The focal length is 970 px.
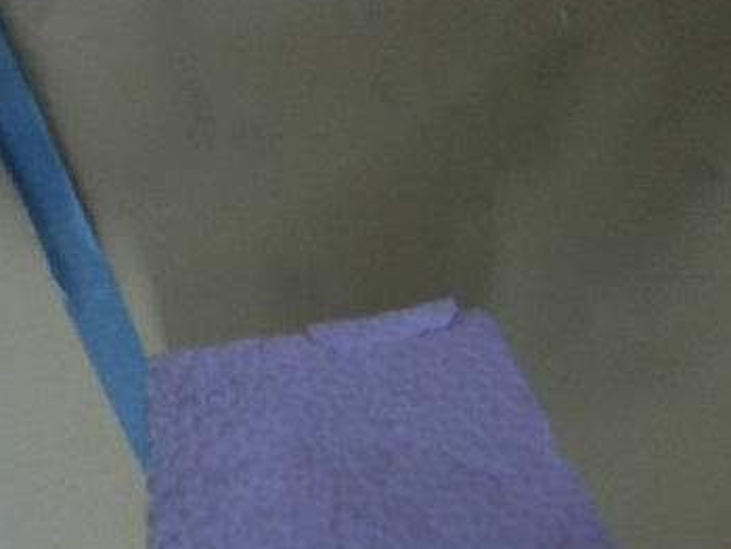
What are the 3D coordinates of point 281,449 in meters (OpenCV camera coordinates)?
(-0.012, 0.024, 0.132)

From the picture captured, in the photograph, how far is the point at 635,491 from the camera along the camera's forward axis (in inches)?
8.76

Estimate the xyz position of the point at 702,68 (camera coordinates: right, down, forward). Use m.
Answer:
(0.056, -0.035, 0.170)

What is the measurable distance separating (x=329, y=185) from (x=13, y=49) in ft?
0.182

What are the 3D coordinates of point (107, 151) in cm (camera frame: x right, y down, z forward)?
(-4.2, -2.0, 15.7)

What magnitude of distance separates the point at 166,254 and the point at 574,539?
87 mm

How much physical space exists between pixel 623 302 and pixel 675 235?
0.053 ft

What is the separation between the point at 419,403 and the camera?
139 mm

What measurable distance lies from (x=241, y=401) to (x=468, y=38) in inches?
2.69

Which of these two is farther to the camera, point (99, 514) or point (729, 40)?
point (99, 514)

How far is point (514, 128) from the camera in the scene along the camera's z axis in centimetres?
16.9

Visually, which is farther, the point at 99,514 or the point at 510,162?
the point at 99,514

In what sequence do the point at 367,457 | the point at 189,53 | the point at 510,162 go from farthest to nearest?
the point at 510,162, the point at 189,53, the point at 367,457

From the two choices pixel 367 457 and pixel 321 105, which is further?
pixel 321 105

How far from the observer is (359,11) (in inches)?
6.03

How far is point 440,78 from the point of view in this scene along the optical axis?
0.161 metres

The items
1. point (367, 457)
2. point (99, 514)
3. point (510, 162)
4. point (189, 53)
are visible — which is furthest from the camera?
point (99, 514)

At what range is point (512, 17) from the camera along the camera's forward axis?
0.158 m

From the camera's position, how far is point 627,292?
0.630 feet

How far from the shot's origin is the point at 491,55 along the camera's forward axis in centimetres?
16.1

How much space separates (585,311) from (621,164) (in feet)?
0.102

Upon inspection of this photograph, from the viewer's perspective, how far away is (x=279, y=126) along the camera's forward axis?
0.160m

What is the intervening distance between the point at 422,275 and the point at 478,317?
0.093ft
